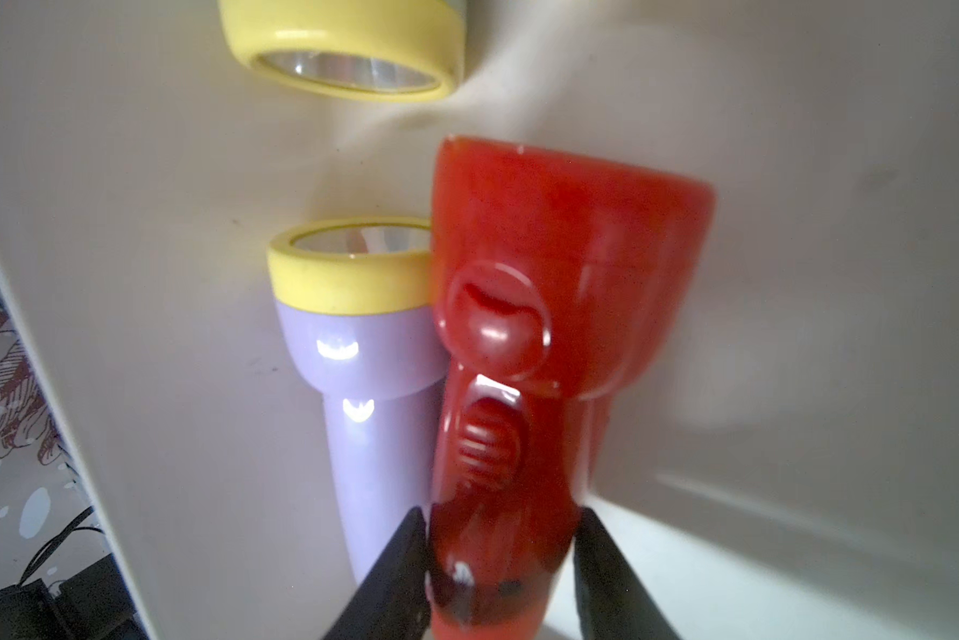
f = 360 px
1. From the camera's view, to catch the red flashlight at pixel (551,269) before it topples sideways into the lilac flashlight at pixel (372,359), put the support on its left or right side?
Left.
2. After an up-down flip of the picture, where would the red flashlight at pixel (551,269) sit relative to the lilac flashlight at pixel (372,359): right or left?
Right.
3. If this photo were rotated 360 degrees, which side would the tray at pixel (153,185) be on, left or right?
Left.
